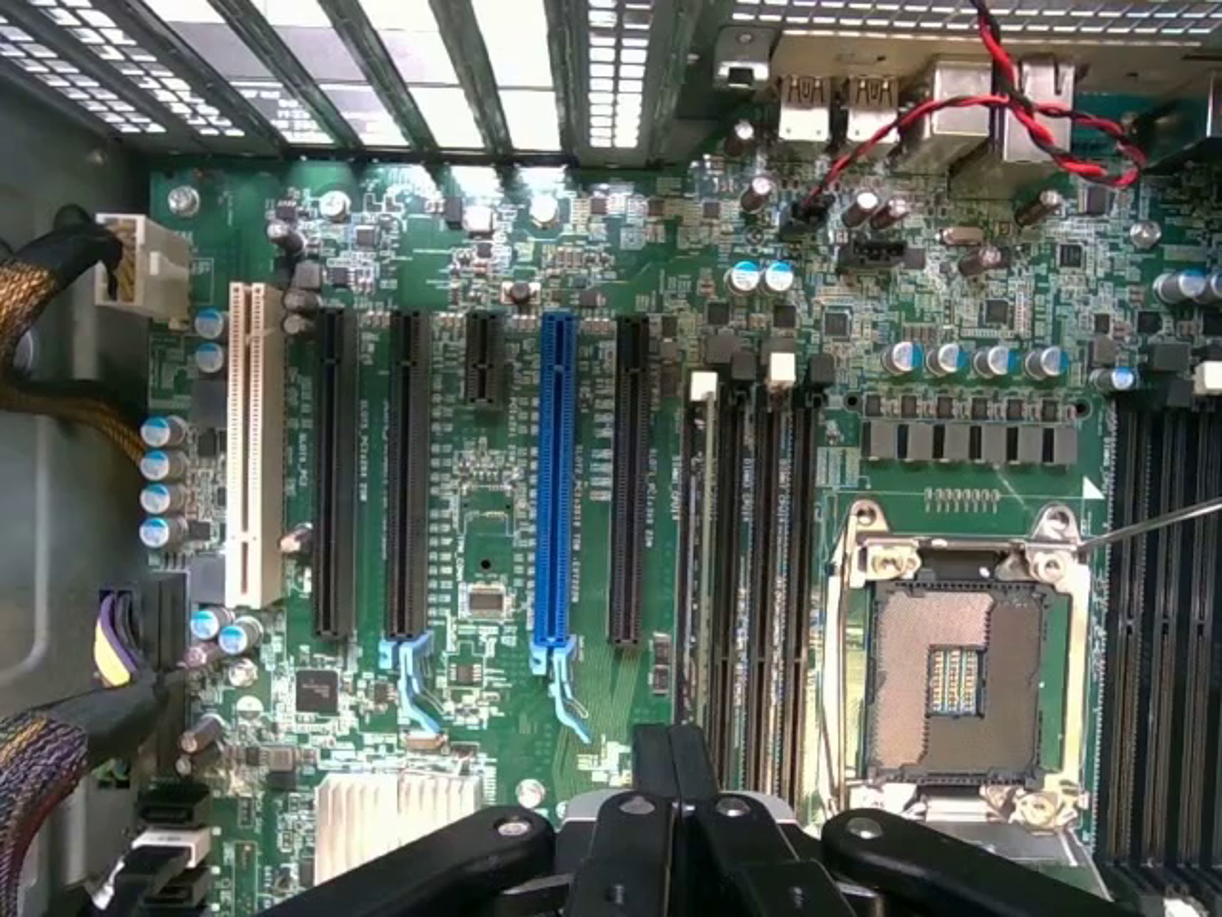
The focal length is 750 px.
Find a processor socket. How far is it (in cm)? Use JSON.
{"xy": [953, 681], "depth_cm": 21.7}
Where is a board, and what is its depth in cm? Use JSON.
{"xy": [497, 535], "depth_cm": 21.4}
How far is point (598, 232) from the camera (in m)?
0.212
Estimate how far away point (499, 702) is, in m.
0.216
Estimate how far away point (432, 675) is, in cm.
21.6
